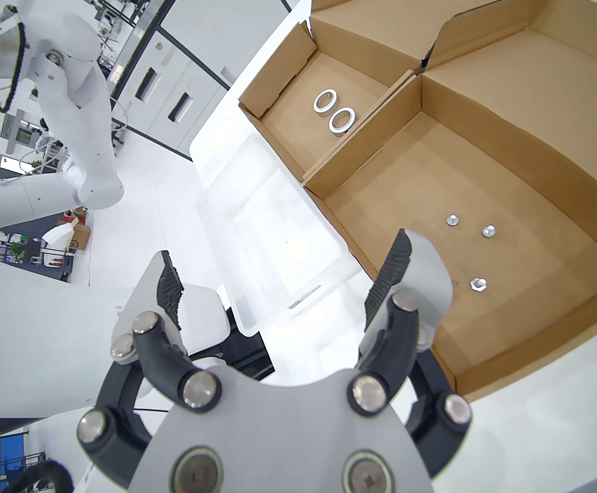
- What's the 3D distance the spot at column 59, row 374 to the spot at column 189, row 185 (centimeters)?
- I get 212.2 centimeters.
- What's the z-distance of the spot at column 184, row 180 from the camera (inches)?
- Around 89.1 inches.
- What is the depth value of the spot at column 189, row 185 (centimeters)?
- Approximately 219.1 centimeters.
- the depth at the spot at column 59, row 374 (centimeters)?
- It's roughly 29.6 centimeters from the lens.
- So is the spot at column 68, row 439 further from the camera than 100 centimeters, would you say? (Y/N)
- Y.
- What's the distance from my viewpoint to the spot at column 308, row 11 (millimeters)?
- It's roughly 549 millimeters from the lens.
